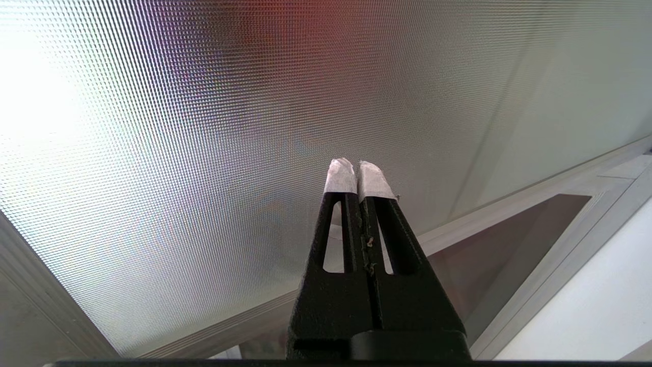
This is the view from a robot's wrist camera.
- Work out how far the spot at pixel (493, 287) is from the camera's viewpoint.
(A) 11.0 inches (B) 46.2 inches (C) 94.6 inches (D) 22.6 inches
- (D) 22.6 inches
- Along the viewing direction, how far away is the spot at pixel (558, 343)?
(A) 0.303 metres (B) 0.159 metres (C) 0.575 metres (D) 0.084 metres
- (C) 0.575 metres
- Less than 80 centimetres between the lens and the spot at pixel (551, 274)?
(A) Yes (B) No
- (A) Yes
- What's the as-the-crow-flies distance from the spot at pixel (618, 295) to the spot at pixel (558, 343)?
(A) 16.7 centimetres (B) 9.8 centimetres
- (A) 16.7 centimetres
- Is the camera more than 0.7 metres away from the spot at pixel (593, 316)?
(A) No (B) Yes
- (A) No
